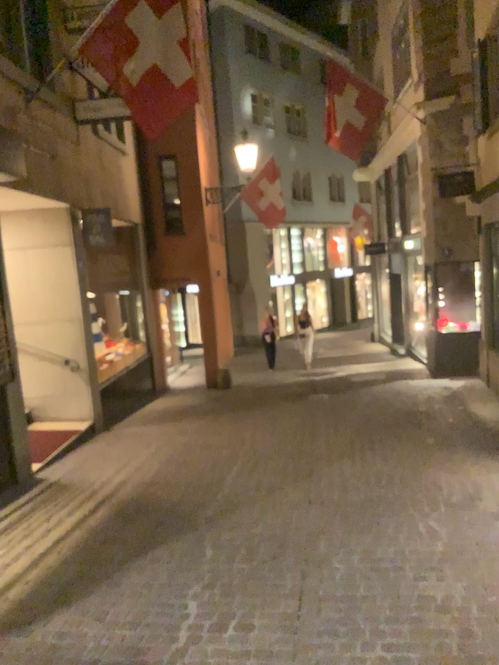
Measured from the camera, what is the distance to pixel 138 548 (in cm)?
377

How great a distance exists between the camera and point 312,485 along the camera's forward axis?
4852mm

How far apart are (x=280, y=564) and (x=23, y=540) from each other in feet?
6.18

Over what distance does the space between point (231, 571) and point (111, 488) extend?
6.43 ft

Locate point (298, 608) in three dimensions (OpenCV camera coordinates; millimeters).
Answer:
(260, 1459, 2895)

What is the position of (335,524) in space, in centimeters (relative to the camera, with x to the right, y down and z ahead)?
(61, 141, 395)

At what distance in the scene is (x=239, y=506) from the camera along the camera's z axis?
4473 mm

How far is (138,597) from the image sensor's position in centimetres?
311

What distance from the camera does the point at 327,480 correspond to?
495cm

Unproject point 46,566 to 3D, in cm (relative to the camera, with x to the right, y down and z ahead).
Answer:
(-128, 153, 357)

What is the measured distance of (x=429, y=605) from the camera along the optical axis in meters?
2.85

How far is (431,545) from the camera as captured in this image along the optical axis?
352 cm

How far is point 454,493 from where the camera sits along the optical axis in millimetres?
4371

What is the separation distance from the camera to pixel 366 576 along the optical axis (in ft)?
10.4
